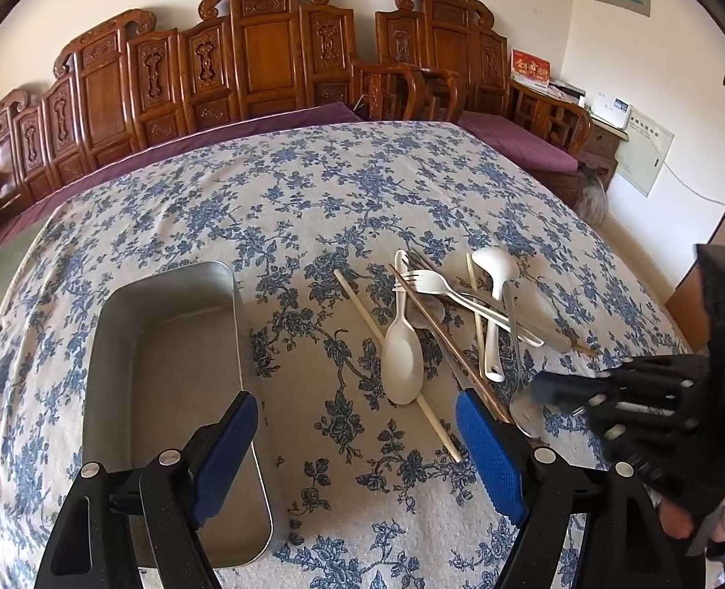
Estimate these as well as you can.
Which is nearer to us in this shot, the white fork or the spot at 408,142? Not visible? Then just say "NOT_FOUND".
white fork

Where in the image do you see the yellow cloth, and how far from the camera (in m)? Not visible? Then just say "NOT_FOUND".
NOT_FOUND

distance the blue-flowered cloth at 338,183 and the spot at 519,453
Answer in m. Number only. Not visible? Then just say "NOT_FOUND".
0.398

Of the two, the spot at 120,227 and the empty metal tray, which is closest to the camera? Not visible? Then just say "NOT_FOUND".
empty metal tray

